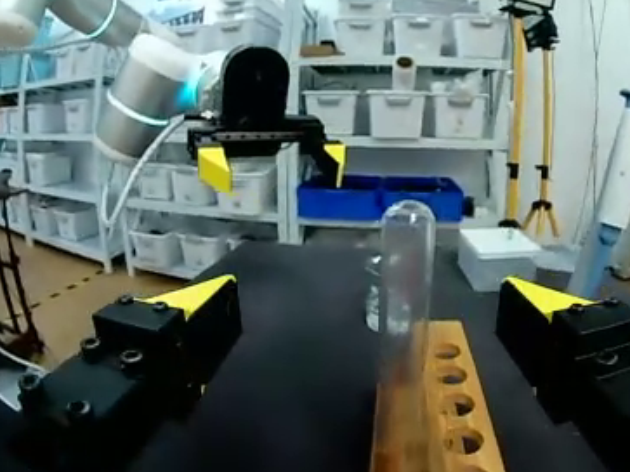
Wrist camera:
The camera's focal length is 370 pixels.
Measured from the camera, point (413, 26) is 1.60 m away.
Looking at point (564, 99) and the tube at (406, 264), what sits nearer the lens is the tube at (406, 264).
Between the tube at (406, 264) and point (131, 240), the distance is 2.56 m.
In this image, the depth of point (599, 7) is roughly 1.64 m.
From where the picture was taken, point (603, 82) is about 1.80 m away.
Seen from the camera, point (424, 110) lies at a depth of 1.70 m.
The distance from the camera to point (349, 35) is 1.73 m.
